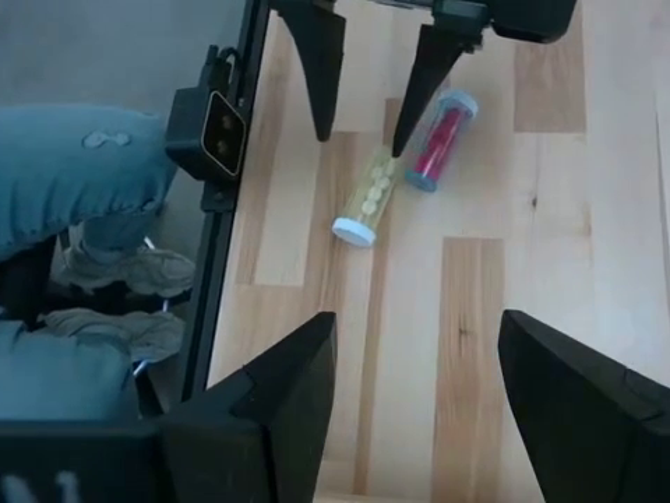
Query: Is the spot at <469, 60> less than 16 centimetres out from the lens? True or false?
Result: false
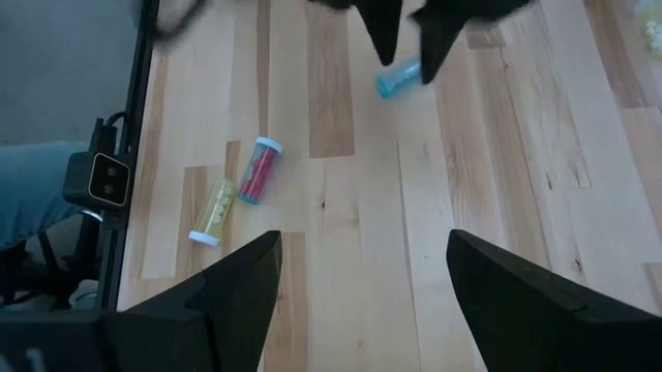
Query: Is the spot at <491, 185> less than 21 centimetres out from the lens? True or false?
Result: false
